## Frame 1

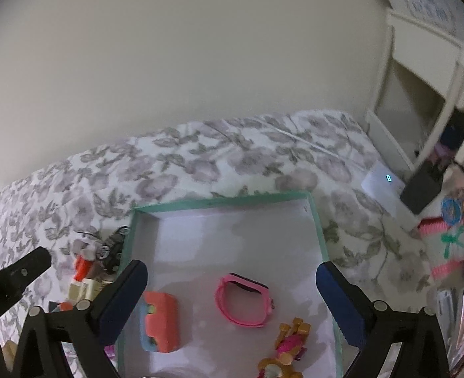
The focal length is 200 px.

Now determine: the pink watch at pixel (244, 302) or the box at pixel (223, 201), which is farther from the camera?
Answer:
box
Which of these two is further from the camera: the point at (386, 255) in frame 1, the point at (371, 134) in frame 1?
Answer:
point at (371, 134) in frame 1
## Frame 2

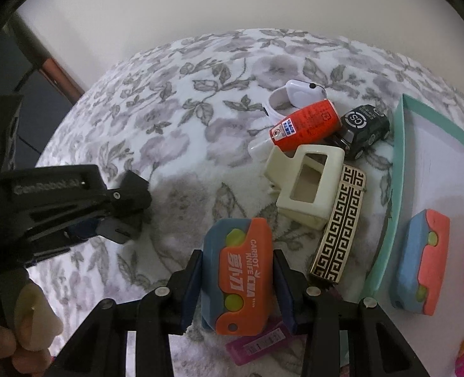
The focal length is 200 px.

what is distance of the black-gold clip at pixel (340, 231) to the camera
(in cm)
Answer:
10.5
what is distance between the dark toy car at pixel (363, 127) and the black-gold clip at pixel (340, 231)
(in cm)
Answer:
8.1
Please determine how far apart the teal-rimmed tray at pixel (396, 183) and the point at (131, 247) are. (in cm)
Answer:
22.3
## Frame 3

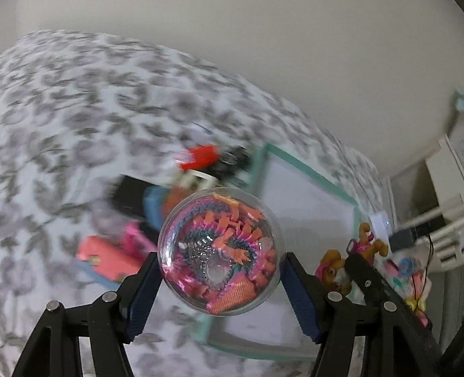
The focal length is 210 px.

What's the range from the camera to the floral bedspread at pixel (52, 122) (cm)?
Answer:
22.2
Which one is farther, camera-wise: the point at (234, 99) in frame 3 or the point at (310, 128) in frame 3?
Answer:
point at (310, 128) in frame 3
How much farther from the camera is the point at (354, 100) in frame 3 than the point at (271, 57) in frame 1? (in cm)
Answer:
9.8
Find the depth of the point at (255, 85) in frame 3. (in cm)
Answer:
44.3
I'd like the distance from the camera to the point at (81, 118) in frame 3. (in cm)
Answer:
24.6
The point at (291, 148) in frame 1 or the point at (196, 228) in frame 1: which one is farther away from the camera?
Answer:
point at (291, 148) in frame 1
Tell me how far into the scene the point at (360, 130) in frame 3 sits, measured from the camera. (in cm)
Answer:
47.7
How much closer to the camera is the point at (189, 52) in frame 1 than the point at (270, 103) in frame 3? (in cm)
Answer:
12.6
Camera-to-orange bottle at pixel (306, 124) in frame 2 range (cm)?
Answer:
12.4
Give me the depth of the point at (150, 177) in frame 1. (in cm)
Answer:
32.3
